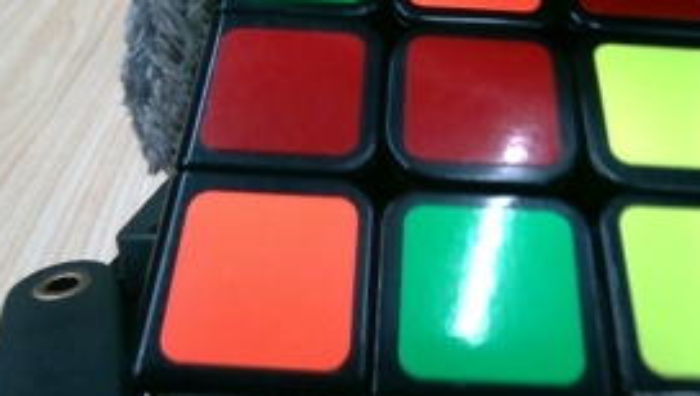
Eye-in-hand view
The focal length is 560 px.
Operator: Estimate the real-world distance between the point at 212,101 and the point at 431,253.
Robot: 3cm.
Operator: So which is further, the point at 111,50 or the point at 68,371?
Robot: The point at 111,50.
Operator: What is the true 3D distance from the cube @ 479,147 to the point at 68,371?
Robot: 5cm.
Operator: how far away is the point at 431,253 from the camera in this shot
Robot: 6cm.
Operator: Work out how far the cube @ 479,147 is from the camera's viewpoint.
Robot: 7cm.
